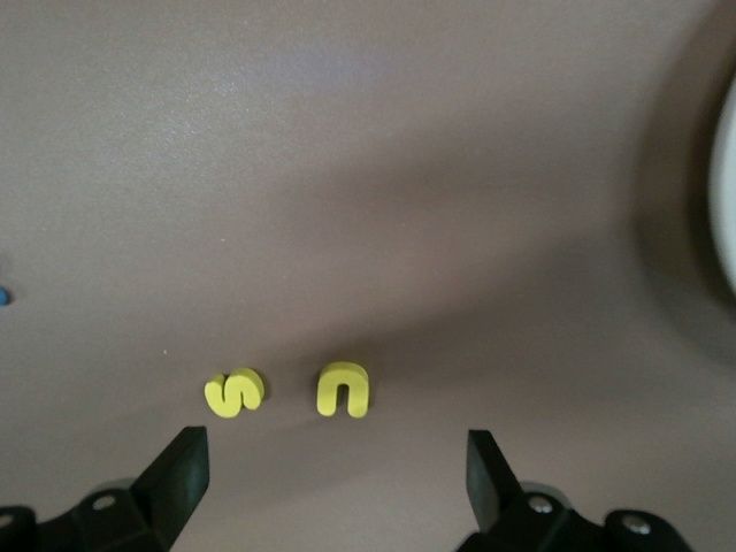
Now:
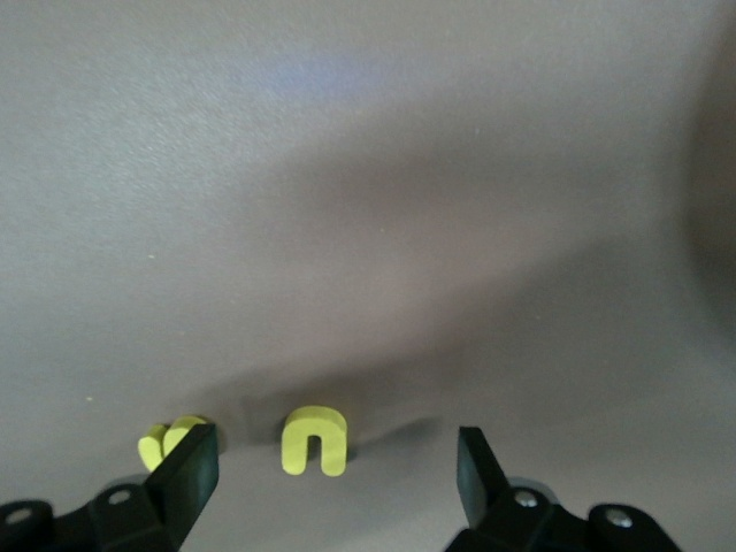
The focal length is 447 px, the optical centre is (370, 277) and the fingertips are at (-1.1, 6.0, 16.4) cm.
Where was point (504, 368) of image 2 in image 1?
[494, 336]
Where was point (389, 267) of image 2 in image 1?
[406, 253]
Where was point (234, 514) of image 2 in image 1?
[275, 448]
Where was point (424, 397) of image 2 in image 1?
[432, 356]
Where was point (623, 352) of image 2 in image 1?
[587, 325]
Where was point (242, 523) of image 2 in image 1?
[281, 455]
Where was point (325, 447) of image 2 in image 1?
[351, 393]
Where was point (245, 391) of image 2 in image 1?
[290, 347]
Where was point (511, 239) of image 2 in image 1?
[500, 235]
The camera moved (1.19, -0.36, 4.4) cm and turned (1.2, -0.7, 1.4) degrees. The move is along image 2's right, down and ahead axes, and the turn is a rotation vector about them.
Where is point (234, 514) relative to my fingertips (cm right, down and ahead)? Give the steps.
In image 1: (275, 448)
Lens distortion: small
Without the rotation = (275, 448) rotated by (-1.2, 0.7, -1.4) degrees = (284, 461)
Shift in y = 461 − 514 = -53 px
Pixels from centre = 461 − 277 = 184 px
Depth = (focal length × move down − pixels from centre × move ahead) / shift = (447 × (-0.36) − 184 × 4.4) / (-53) = (-160.92 − 809.6) / (-53) = -970.52 / (-53) = 18.3 cm
Right of the camera ≈ -5.7 cm
Down from the camera ≈ 9.8 cm
From the fingertips = (right, down, depth) − fingertips = (-5.7, 9.8, 18.3) − (-1.1, 6.0, 16.4) = (-4.6, 3.8, 1.9) cm
Between the fingers? no
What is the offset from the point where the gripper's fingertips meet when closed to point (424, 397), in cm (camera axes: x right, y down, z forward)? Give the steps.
In image 1: (432, 356)
Lens distortion: small
Without the rotation = (432, 356) rotated by (-1.2, 0.7, -1.4) degrees = (440, 364)
Shift in y = 364 − 397 = -33 px
Pixels from centre = 364 − 277 = 87 px
Depth = (focal length × move down − pixels from centre × move ahead) / shift = (447 × (-0.36) − 87 × 4.4) / (-33) = (-160.92 − 382.8) / (-33) = -543.72 / (-33) = 16.5 cm
Right of the camera = (x − centre x) × depth / focal length = (424 − 370) × 16.5 / 447 = 2.0 cm
Down from the camera = (y − centre y) × depth / focal length = (397 − 277) × 16.5 / 447 = 4.4 cm
From the fingertips = (right, down, depth) − fingertips = (2.0, 4.4, 16.5) − (-1.1, 6.0, 16.4) = (3.1, -1.6, 0.1) cm
Between the fingers? maybe
